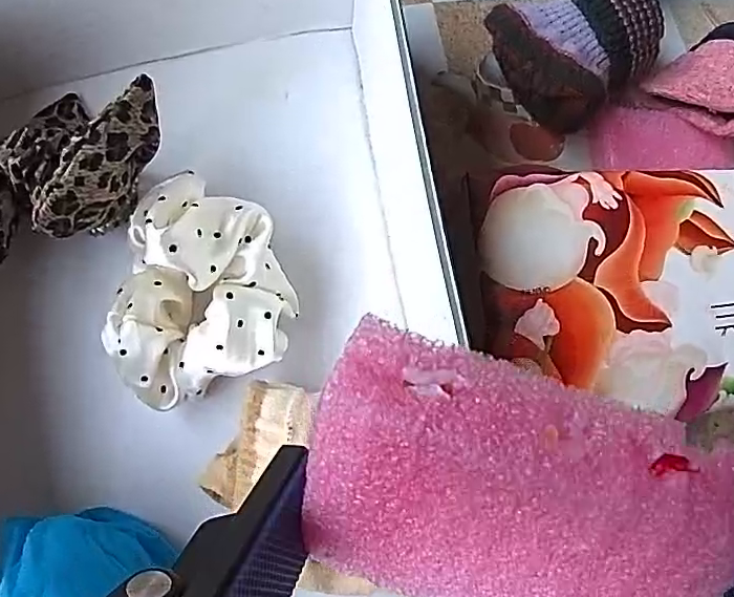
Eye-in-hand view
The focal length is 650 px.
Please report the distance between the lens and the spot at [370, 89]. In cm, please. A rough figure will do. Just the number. 26
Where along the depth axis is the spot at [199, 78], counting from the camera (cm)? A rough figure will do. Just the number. 28
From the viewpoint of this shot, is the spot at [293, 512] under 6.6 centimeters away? no
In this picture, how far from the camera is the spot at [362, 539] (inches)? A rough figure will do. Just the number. 4
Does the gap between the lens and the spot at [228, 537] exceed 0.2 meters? no
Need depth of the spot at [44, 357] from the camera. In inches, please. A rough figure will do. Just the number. 10
